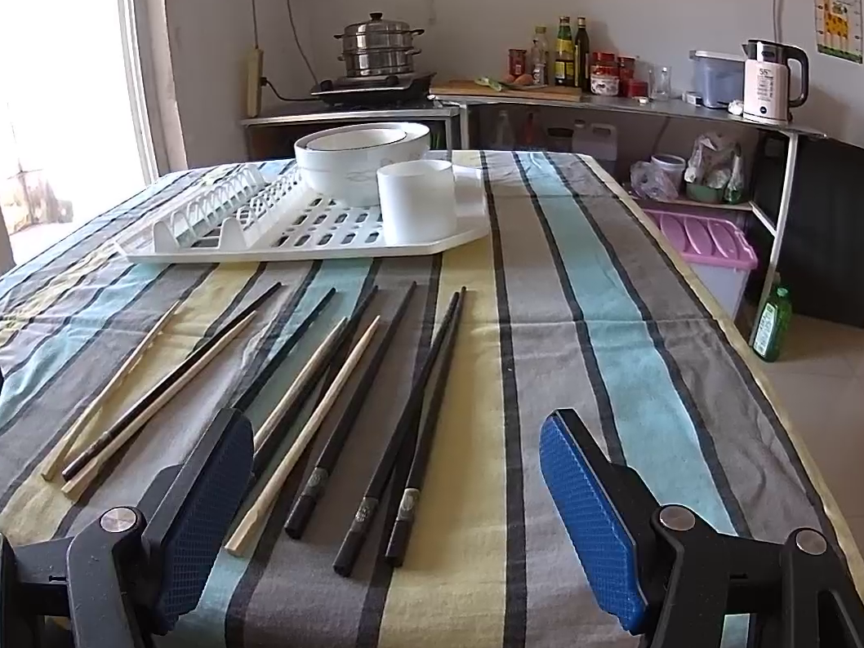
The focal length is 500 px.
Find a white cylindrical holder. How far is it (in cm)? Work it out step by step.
Pixel: (416, 193)
Edges: (380, 206), (454, 197)
Apparent span = sqrt((454 - 380)^2 + (206 - 197)^2) = 75 px
Real span ≈ 6.4 cm
Distance = focal length * real span / apparent span = 500 * 6.4 / 75 = 42.7 cm
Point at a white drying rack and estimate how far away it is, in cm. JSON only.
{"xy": [202, 226], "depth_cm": 53.1}
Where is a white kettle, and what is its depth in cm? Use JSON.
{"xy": [769, 101], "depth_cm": 102.0}
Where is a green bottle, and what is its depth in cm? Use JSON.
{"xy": [769, 336], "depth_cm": 123.8}
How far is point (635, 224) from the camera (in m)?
0.474
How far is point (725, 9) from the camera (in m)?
1.267
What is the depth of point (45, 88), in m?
2.423
